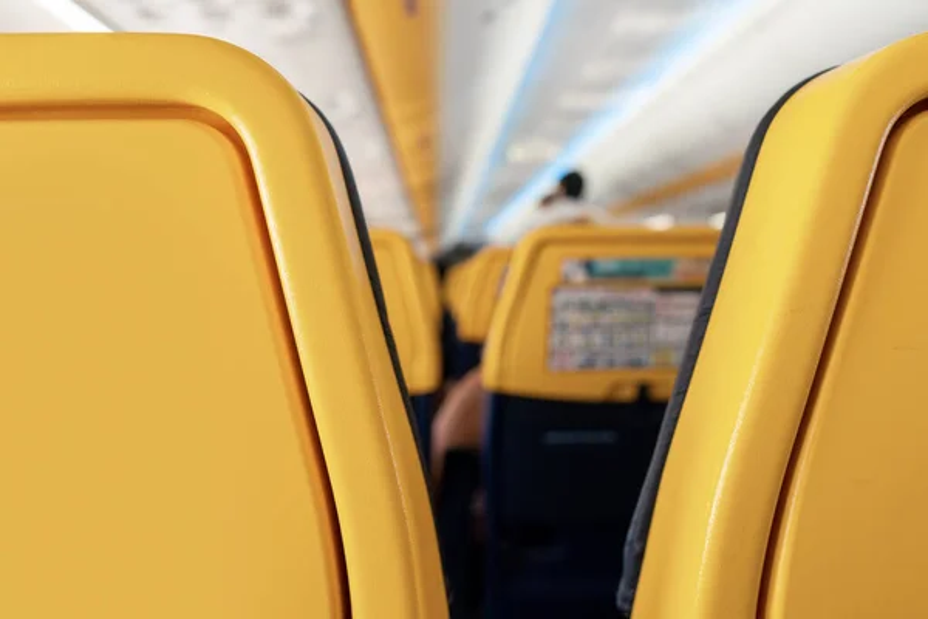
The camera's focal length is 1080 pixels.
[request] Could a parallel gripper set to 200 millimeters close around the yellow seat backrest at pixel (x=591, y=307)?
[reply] Nope.
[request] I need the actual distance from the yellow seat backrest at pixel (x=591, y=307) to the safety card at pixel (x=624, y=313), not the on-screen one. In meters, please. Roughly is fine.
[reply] 0.06 meters.
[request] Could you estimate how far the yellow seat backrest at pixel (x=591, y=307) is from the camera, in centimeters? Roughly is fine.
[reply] 189 centimeters.
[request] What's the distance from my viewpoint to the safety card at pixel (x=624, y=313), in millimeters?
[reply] 1875 millimeters.
